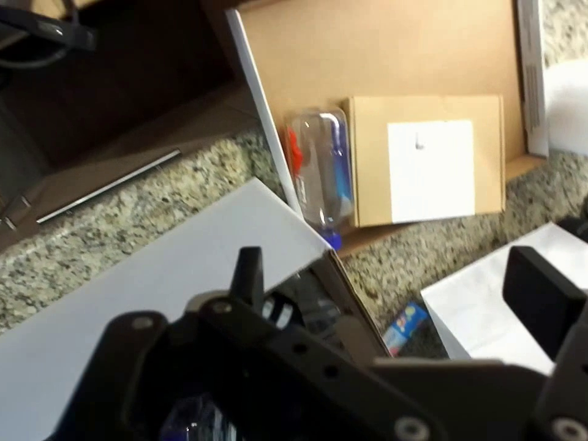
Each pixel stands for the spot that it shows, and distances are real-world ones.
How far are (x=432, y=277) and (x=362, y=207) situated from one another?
0.217 metres

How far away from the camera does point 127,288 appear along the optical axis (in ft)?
1.526

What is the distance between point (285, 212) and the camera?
440 mm

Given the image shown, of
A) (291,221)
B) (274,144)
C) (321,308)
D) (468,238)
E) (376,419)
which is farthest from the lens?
(468,238)

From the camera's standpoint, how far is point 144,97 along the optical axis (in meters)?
1.242

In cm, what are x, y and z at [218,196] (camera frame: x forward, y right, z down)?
(56.2, -9.3, -3.0)

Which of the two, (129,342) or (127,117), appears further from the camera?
(127,117)

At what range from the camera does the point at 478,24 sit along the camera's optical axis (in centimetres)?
60.0

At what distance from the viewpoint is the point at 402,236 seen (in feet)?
2.198

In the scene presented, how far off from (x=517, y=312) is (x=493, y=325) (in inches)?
19.22

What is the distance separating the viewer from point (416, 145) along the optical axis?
22.95 inches

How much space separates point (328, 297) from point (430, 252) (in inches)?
11.81

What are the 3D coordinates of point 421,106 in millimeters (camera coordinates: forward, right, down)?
(576, 165, -147)

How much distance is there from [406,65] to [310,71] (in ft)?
0.436

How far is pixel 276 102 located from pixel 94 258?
0.285 m

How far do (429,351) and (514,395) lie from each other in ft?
2.229

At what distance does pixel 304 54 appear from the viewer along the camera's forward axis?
538mm

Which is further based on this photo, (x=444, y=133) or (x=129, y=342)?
(x=444, y=133)

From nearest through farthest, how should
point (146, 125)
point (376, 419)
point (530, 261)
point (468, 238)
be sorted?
point (376, 419)
point (530, 261)
point (468, 238)
point (146, 125)

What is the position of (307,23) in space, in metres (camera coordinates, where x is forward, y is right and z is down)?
(0.529, 0.016, -0.232)

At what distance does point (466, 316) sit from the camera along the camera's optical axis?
61.4 centimetres

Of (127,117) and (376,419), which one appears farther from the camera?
(127,117)

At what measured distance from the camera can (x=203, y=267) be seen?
424 millimetres
